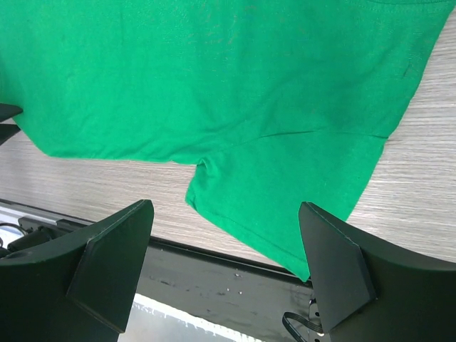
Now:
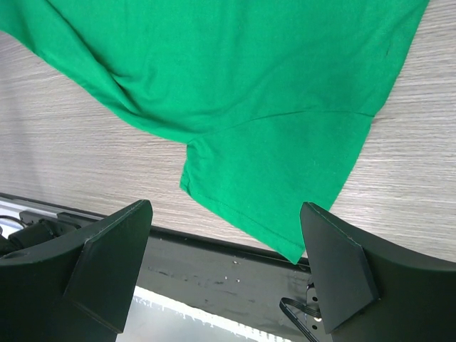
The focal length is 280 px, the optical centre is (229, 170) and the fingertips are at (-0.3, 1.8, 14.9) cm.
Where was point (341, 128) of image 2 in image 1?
[353, 150]
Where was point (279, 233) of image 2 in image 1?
[288, 251]
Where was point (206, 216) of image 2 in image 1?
[207, 230]
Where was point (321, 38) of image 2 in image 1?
[332, 55]
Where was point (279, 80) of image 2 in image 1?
[288, 97]
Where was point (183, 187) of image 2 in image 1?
[189, 201]
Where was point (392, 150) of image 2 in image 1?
[398, 172]
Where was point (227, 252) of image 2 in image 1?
[229, 265]
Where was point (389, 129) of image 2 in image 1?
[395, 151]
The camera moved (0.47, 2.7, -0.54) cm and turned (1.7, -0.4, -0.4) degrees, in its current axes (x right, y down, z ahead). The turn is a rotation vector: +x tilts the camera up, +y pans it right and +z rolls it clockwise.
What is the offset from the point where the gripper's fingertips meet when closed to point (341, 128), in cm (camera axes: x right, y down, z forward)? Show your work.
Match in image 1: (353, 150)
Lens distortion: small
Corrected for the turn = (353, 150) rotated by (-1.7, 0.4, 0.4) degrees = (355, 159)
Disparity in y = 159 - 128 = 31 px
Pixels from centre = 159 - 170 = -11 px
Depth = (focal length × move down - pixels from centre × move ahead) / disparity = (280 × 2.7 - (-11) × (-0.54)) / 31 = (756 - 5.94) / 31 = 750.06 / 31 = 24.2 cm
Right of the camera = (x - centre x) × depth / focal length = (341 - 229) × 24.2 / 280 = 9.7 cm
Down from the camera = (y - centre y) × depth / focal length = (128 - 170) × 24.2 / 280 = -3.6 cm
Offset = (right, down, depth) - fingertips = (9.7, -3.6, 24.2) - (-0.3, 1.8, 14.9) = (10.0, -5.4, 9.3) cm
Between the fingers? no
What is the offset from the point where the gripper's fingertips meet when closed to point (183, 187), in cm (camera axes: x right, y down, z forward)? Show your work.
Match in image 1: (189, 201)
Lens distortion: small
Corrected for the turn = (189, 201) rotated by (-1.7, 0.4, 0.4) degrees = (191, 209)
Disparity in y = 209 - 187 = 22 px
Pixels from centre = 209 - 170 = 39 px
Depth = (focal length × move down - pixels from centre × move ahead) / disparity = (280 × 2.7 - 39 × (-0.54)) / 22 = (756 - (-21.06)) / 22 = 777.06 / 22 = 35.3 cm
Right of the camera = (x - centre x) × depth / focal length = (183 - 229) × 35.3 / 280 = -5.8 cm
Down from the camera = (y - centre y) × depth / focal length = (187 - 170) × 35.3 / 280 = 2.1 cm
Offset = (right, down, depth) - fingertips = (-5.8, 2.1, 35.3) - (-0.3, 1.8, 14.9) = (-5.5, 0.3, 20.4) cm
Between the fingers? no
